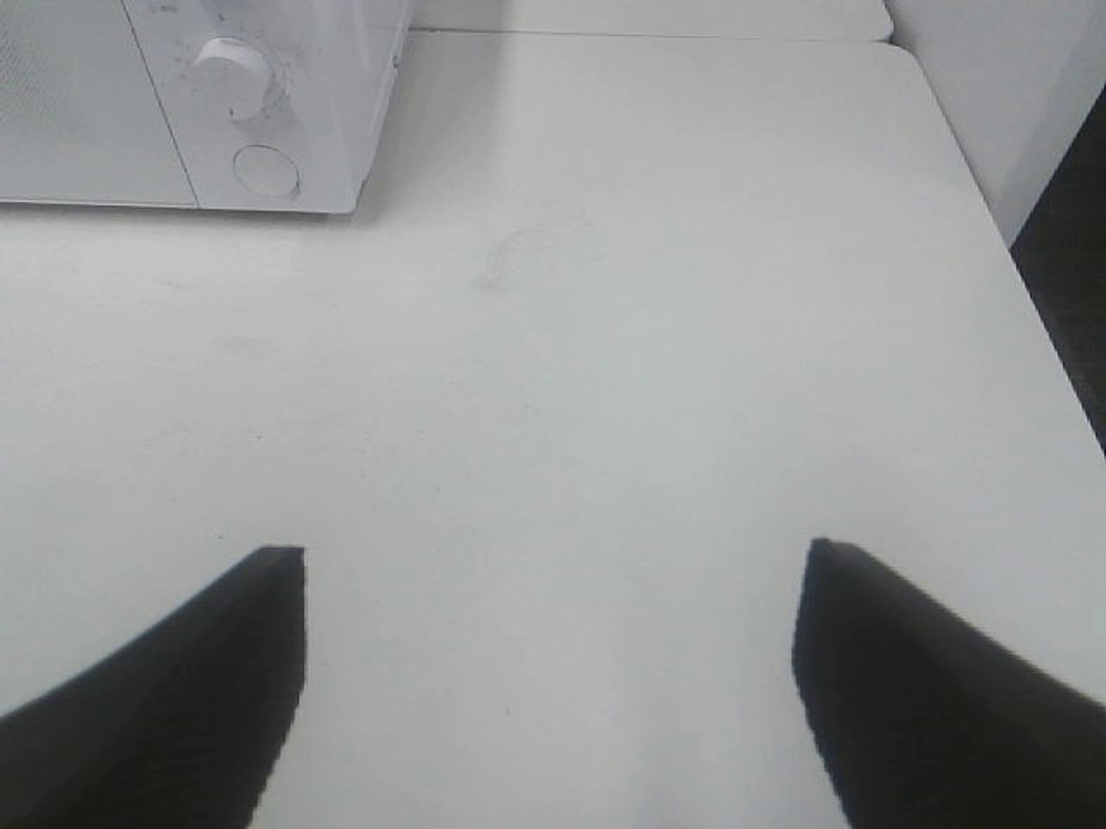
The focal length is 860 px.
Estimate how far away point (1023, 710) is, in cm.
7.7
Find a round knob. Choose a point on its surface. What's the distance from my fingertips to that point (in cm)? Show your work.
Where the fingertips would meet: pixel (555, 606), depth ≈ 12.0 cm
Round knob: pixel (239, 78), depth ≈ 42.3 cm
Forward = object depth - fingertip depth = 42.3 - 12.0 = 30.3 cm
Right of the fingertips ≈ -15.3 cm
Down from the fingertips ≈ -17.9 cm
Straight-line distance = √(forward² + right² + down²) = √(30.3² + (-15.3)² + (-17.9)²) = 38.4 cm
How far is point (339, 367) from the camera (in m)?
0.45
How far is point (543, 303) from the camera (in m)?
0.49
